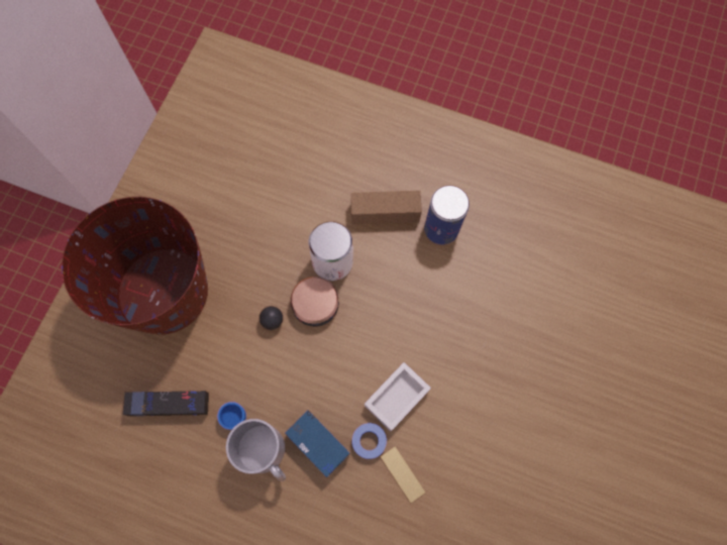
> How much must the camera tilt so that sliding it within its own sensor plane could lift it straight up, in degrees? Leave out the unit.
72
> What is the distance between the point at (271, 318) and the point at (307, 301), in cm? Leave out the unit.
7
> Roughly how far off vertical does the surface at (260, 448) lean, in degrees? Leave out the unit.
90
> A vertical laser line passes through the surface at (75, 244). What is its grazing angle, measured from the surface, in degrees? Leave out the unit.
7
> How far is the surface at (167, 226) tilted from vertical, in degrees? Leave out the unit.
8
